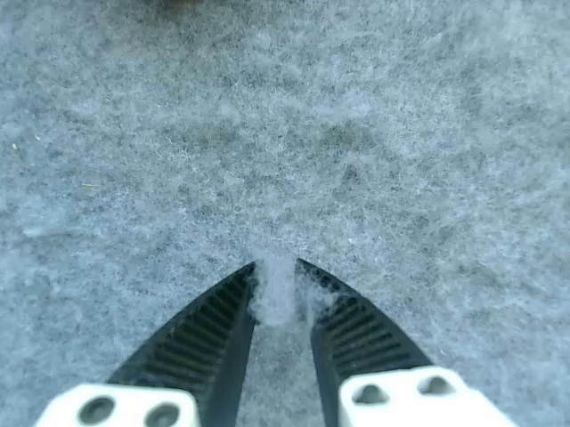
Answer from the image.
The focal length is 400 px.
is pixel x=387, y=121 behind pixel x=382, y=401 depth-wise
Yes.

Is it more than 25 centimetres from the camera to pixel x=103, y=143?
No.

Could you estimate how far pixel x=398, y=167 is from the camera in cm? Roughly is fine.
14 centimetres.

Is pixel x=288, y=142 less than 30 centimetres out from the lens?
Yes.

